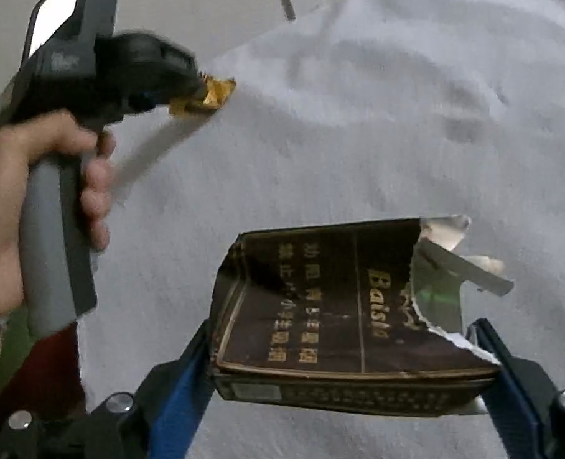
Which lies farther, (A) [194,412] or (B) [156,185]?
(B) [156,185]

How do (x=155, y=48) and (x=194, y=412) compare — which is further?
(x=155, y=48)

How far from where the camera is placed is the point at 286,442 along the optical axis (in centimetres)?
16.7

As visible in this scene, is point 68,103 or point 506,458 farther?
point 68,103

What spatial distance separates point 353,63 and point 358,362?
0.866 ft

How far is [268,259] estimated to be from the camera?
0.11 metres

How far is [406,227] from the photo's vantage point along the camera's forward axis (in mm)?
102

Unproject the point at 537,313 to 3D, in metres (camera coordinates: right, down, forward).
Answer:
(0.119, 0.041, 0.149)

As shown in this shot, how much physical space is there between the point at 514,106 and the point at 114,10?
0.831 ft

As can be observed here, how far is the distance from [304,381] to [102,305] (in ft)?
0.73

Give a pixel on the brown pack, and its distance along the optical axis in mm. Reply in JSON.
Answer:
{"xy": [343, 319], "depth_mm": 99}

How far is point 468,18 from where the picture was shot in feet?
0.88

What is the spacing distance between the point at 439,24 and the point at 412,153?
152mm

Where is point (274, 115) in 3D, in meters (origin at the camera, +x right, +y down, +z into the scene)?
(-0.008, -0.087, 0.287)

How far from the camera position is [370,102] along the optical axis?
0.26 m

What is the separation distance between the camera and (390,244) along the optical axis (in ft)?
0.34

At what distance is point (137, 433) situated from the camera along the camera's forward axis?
0.234 ft

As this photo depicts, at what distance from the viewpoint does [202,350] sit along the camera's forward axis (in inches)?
3.90
